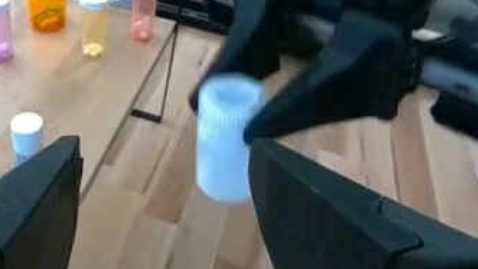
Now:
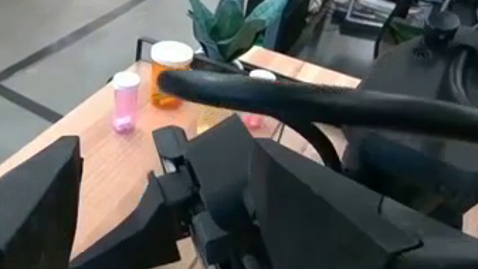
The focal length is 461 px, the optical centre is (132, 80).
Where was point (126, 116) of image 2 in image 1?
[2, 44]
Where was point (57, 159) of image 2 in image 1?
on the gripper
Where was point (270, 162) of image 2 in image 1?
on the gripper
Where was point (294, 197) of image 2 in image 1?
on the gripper
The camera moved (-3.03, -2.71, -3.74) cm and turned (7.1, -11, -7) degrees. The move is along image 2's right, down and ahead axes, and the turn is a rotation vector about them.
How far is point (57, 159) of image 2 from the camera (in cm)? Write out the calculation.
In image 1: it moves with the camera, so can't triangulate
Depth ≈ 9.1 cm
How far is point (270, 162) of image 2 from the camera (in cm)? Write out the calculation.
In image 1: it moves with the camera, so can't triangulate
Depth ≈ 9.4 cm
